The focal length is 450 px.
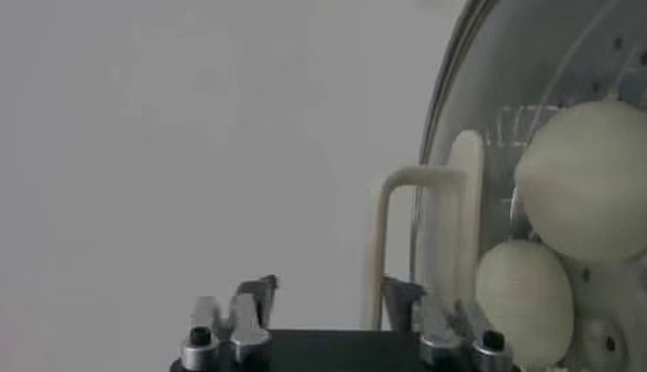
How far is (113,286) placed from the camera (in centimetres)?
53.0

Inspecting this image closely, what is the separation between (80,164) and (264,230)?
0.798ft

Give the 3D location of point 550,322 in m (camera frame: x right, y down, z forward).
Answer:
(0.116, 0.070, 0.228)

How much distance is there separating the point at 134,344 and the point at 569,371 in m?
0.46

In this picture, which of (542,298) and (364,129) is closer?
(542,298)

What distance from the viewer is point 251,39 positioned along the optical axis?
560 mm

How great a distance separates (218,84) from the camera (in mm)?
565

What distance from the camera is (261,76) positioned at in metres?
0.56

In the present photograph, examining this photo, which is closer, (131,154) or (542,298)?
(542,298)

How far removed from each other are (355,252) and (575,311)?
0.32 meters

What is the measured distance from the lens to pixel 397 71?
1.831ft

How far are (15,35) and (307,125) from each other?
38.8 cm

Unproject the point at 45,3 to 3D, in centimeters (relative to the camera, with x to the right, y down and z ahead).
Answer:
(-35.7, -23.4, 55.7)

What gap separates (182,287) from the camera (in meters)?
0.53

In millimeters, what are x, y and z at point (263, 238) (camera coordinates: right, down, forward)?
(-74, 64, 545)

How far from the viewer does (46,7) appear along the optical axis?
21.91 inches

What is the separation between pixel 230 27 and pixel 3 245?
1.258 ft

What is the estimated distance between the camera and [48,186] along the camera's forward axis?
53.7 centimetres

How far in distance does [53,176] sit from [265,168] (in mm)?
261

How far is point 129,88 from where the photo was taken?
0.56 m

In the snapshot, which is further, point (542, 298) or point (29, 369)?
point (29, 369)
